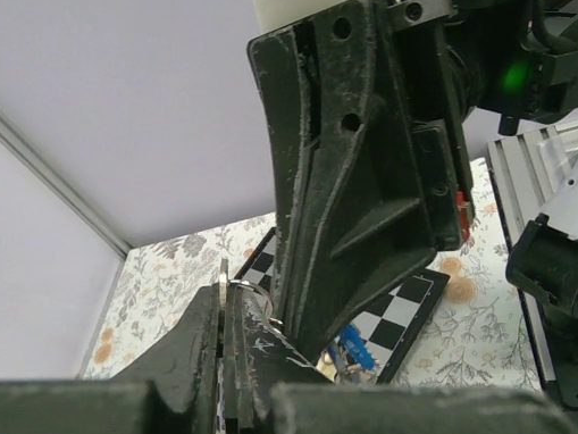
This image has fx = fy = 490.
(1) Could you estimate how far the spot at pixel <359, 159> is from the camera? Report lengths in cm.
Solution: 18.2 cm
(2) Distance of the spot at pixel <511, 25> from the lens? Report lengths in cm.
Solution: 26.6 cm
(3) How far away from the viewer does the spot at pixel <26, 316> sit? Report lengths in cm.
Solution: 79.0 cm
(4) Which sits closer to the camera, the spot at pixel <217, 203> or the spot at pixel <378, 327>, in this frame?
Solution: The spot at pixel <378, 327>
(5) Which one is farther, camera-wise: the spot at pixel <394, 337> or the spot at pixel <539, 268>?
Solution: The spot at pixel <394, 337>
